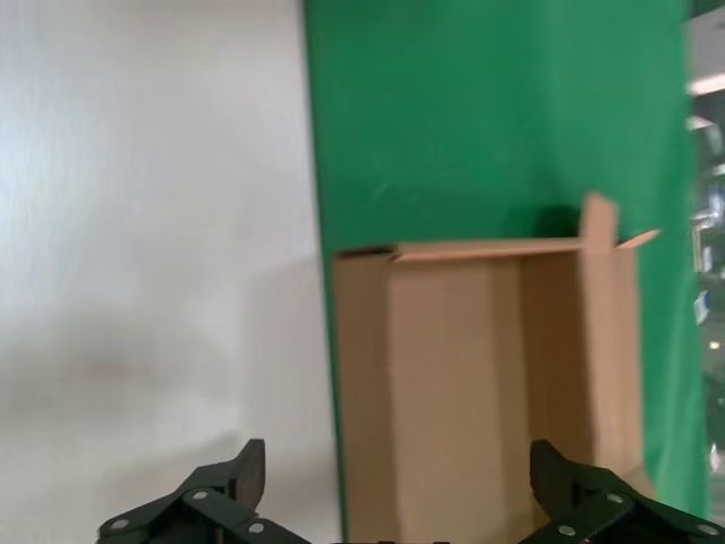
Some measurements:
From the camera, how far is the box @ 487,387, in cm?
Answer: It's 32.9 cm away.
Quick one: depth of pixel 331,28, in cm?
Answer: It's roughly 25.2 cm from the lens.
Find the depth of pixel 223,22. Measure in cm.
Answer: Depth: 21.0 cm.
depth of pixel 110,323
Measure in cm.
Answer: Depth: 17.9 cm.
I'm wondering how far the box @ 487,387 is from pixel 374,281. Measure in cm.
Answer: approx 14.3 cm
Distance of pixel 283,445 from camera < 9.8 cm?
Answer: no
